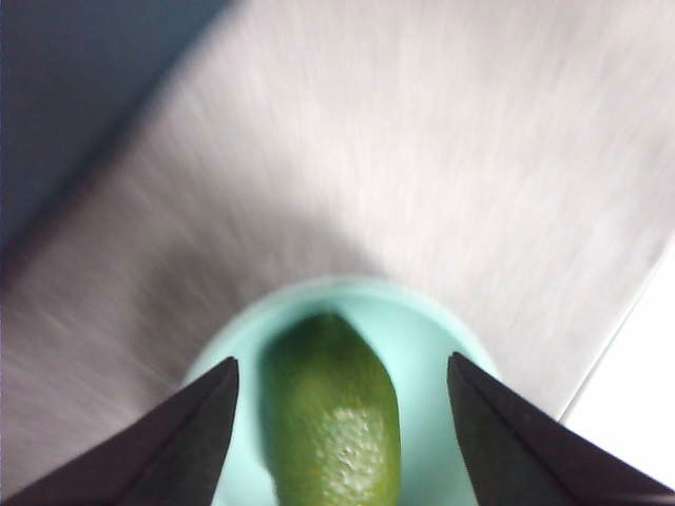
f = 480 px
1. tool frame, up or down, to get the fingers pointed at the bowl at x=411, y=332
down
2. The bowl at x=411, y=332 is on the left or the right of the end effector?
right
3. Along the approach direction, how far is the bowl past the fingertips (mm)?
around 71 millimeters
